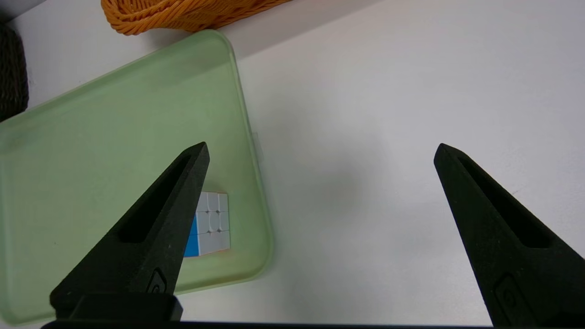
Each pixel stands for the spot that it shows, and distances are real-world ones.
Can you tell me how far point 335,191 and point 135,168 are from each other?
0.769 ft

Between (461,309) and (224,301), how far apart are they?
0.213 m

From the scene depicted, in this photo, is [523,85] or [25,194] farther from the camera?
[25,194]

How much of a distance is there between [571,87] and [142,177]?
414 mm

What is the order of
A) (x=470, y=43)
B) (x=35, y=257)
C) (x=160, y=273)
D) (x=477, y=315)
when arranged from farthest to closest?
(x=35, y=257), (x=470, y=43), (x=477, y=315), (x=160, y=273)

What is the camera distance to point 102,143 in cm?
36.3

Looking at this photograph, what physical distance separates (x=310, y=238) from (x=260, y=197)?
0.064 meters

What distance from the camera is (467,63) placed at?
0.256 metres

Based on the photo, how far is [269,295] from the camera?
0.926 ft

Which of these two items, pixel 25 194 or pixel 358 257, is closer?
pixel 358 257

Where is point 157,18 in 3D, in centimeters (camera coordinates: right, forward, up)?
(-11.8, 25.3, 12.8)

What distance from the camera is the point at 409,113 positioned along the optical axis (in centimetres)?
26.5

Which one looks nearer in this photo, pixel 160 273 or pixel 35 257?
pixel 160 273

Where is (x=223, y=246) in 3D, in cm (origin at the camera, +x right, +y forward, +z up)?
(-6.8, 28.4, -7.7)

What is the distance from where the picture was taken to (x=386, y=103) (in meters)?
0.272

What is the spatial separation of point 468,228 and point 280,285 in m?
0.223

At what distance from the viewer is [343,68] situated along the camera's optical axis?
288mm

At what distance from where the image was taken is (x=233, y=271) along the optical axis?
0.294m

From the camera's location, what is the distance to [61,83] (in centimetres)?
39.8

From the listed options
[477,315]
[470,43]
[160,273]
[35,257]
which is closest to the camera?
[160,273]

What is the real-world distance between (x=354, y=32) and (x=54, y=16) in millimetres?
429

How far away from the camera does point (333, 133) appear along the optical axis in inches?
11.13

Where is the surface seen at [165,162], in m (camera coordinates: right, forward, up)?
(-0.146, 0.332, 0.004)
